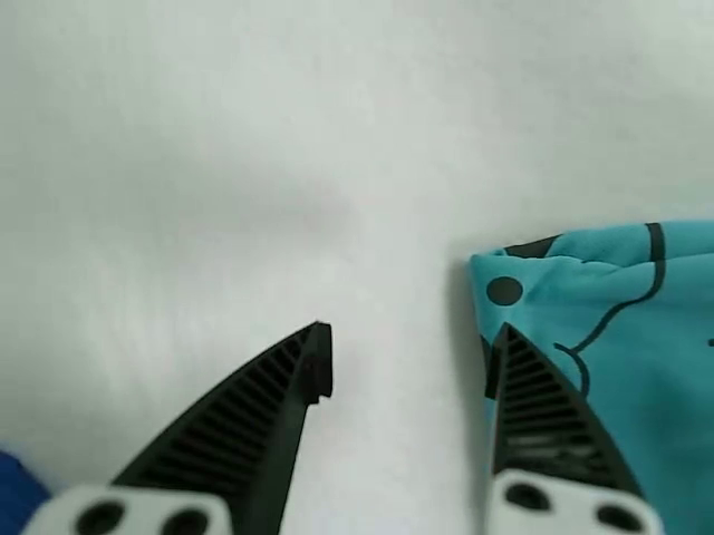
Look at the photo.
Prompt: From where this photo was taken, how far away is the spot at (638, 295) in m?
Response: 0.17 metres

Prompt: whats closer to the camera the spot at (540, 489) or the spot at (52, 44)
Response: the spot at (540, 489)

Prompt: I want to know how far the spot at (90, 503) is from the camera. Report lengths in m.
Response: 0.07 metres

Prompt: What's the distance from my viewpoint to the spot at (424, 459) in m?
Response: 0.20 metres

